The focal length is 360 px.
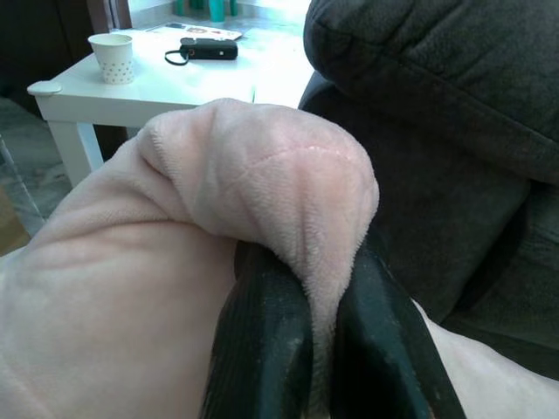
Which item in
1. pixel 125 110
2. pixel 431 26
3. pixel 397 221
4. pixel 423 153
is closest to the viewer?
pixel 431 26

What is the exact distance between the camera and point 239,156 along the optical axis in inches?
2.65

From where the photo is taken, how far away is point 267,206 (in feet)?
0.206

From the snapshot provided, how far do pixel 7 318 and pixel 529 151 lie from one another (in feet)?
1.023

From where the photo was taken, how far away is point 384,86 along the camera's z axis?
25.3cm

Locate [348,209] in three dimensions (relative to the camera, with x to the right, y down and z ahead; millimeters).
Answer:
(12, 0, 63)

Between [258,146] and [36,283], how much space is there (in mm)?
89

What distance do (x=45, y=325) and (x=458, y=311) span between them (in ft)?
1.413

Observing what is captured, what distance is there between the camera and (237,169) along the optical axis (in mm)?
66

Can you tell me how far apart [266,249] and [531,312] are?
0.401 metres

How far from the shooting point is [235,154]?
69 millimetres

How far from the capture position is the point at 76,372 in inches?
3.83

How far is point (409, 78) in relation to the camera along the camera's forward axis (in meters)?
0.243

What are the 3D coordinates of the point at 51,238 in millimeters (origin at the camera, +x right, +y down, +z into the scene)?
(-74, 10, 113)

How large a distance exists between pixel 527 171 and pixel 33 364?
0.325 metres

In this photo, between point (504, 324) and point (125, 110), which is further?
point (125, 110)

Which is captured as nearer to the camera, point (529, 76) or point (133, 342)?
point (133, 342)

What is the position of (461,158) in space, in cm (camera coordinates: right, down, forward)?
(15.2, -4.2, 29.6)

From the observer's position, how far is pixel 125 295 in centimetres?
10.4

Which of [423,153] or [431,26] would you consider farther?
[423,153]

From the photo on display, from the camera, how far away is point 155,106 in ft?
1.920

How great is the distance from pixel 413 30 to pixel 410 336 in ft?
0.757

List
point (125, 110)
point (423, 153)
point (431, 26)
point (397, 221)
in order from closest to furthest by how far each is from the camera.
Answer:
point (431, 26), point (423, 153), point (397, 221), point (125, 110)
